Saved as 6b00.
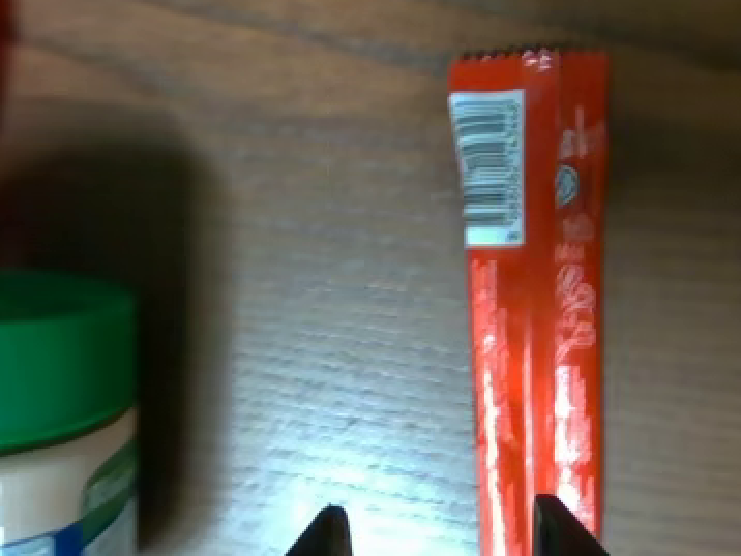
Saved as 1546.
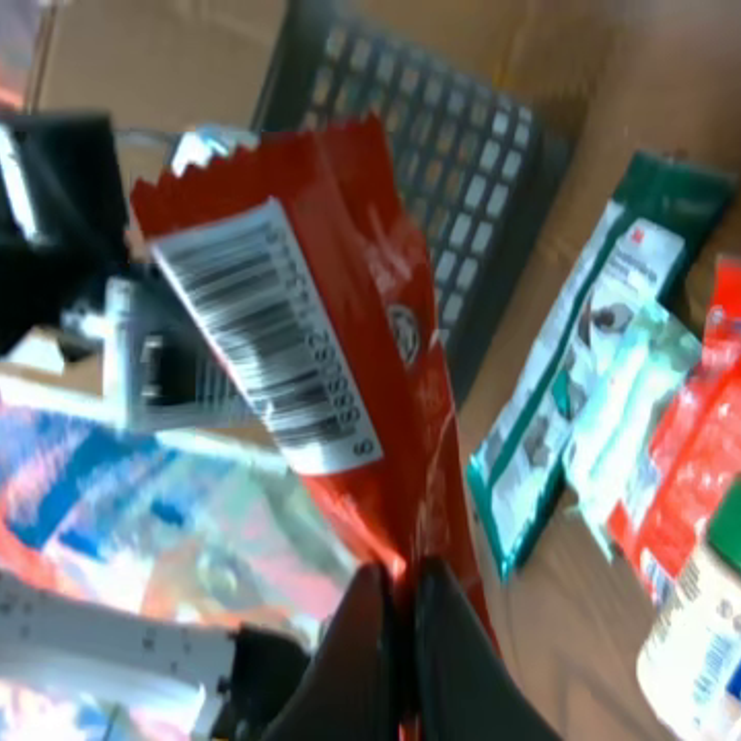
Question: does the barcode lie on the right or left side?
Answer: left

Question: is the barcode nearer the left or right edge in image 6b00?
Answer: right

